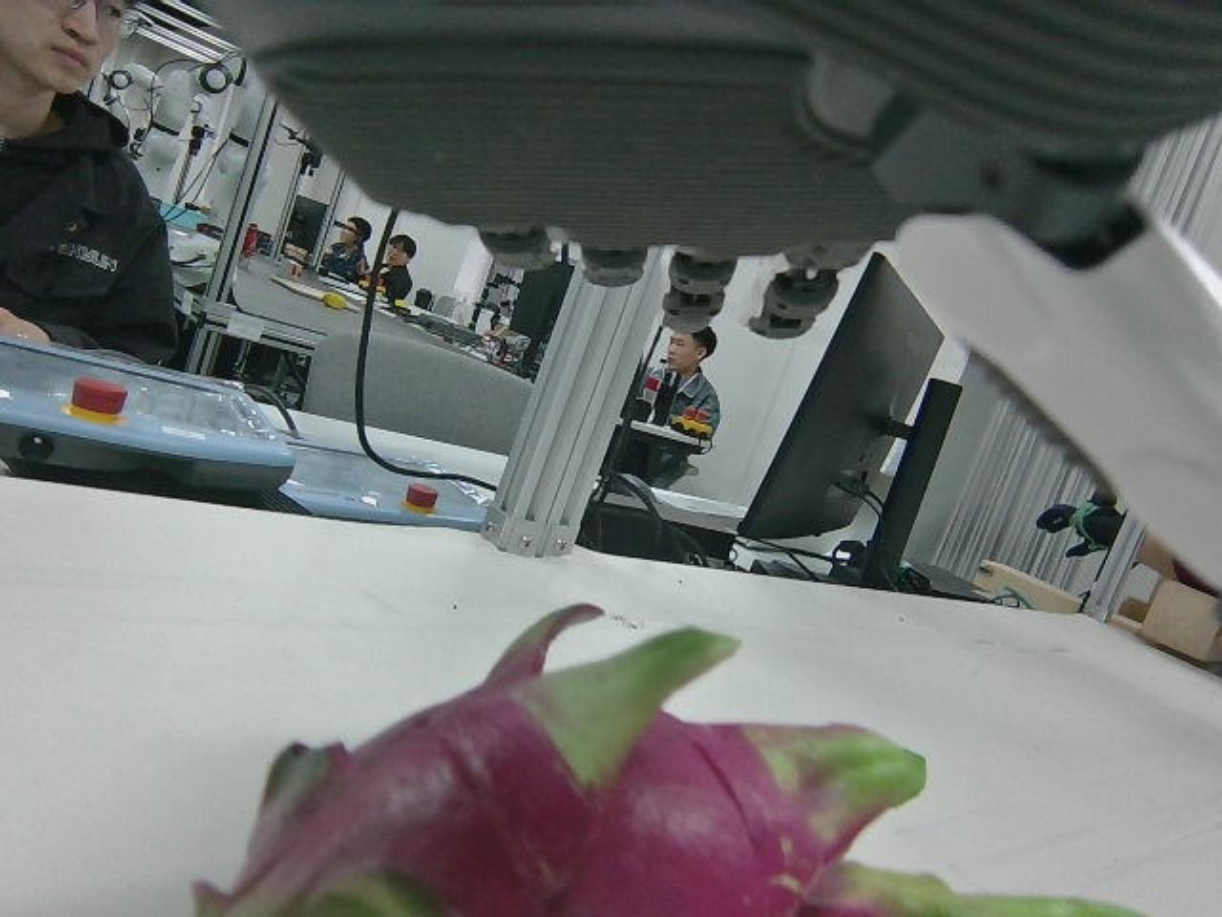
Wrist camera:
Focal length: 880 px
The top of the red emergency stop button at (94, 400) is 3.4 cm above the tabletop.
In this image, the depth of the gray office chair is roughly 142.1 cm.
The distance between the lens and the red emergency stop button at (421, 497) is 82.1 cm.
